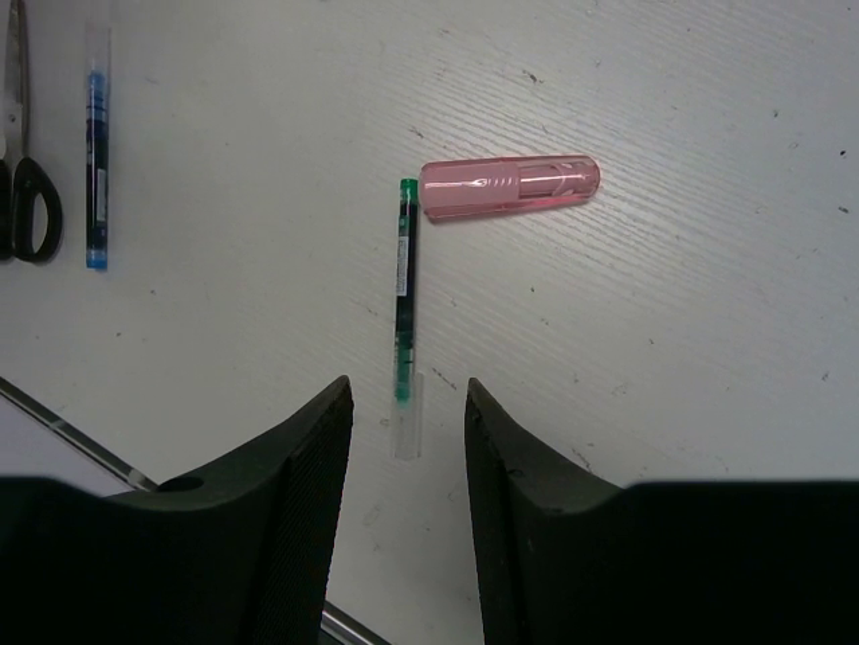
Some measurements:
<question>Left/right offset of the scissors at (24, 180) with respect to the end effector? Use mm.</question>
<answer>241 mm to the left.</answer>
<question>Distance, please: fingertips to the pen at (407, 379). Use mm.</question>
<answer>122 mm.</answer>
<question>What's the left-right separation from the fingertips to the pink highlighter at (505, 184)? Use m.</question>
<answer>0.04 m to the right.</answer>
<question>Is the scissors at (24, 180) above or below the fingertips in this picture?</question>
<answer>Above.</answer>
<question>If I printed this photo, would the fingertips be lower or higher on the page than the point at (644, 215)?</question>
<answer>Lower.</answer>
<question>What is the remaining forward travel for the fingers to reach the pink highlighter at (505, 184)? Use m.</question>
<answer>0.13 m.</answer>
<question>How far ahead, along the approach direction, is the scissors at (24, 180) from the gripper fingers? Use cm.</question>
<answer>19 cm.</answer>
